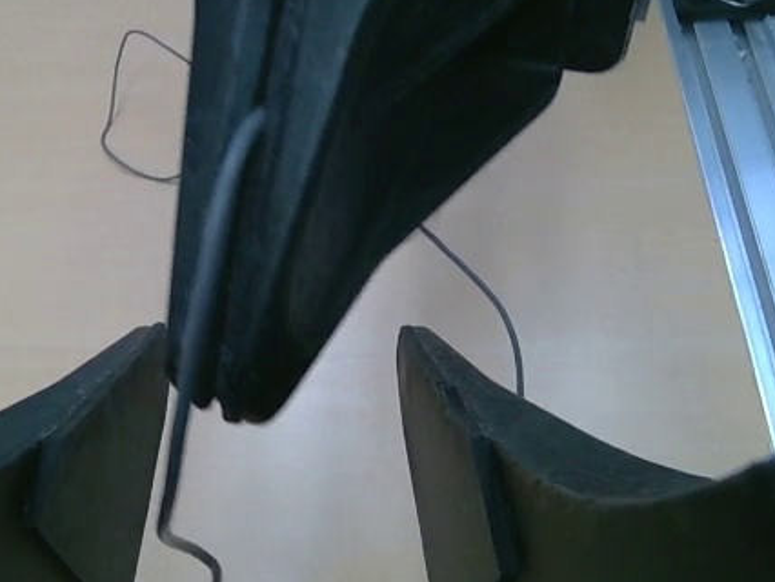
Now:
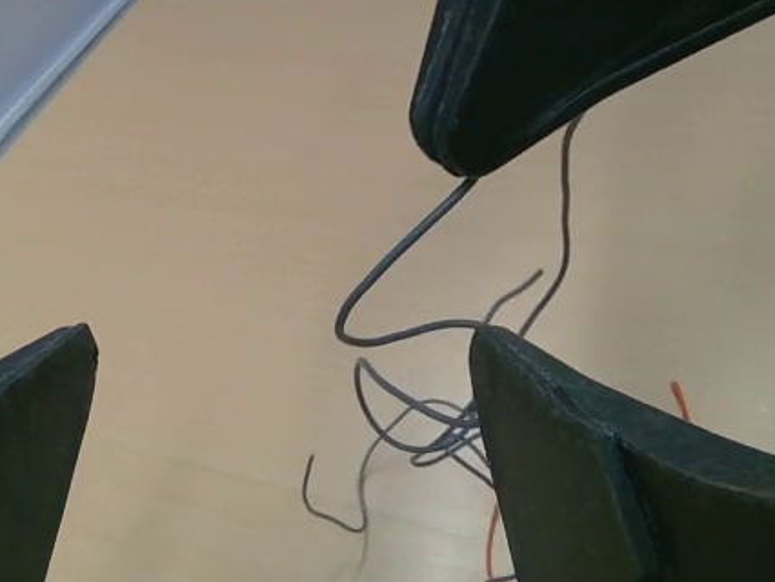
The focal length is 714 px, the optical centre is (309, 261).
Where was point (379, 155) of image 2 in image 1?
[115, 2]
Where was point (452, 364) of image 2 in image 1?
hidden
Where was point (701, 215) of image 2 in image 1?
hidden
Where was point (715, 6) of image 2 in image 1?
moved
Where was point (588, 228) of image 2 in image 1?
hidden
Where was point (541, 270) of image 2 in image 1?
hidden
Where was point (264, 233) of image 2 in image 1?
[1, 99]
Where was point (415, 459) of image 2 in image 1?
hidden
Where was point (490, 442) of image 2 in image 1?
on the gripper
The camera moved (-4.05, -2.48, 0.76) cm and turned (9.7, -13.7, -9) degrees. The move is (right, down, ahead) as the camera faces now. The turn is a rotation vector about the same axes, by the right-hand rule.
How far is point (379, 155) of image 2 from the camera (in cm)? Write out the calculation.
Same point in image 1: (115, 2)
Lens distortion: small
Without the rotation = (115, 2) rotated by (-9.7, 13.7, 9) degrees = (325, 125)
Shift in x = 325 - 379 = -54 px
Pixels from centre = 325 - 309 = 16 px
Depth = (focal length × move right - pixels from centre × move ahead) / shift = (714 × (-4.05) - 16 × 0.76) / (-54) = (-2891.7 - 12.16) / (-54) = -2903.86 / (-54) = 53.8 cm
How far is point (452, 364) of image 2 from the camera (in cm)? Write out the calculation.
Same point in image 1: hidden, so can't triangulate
Depth ≈ 40.2 cm
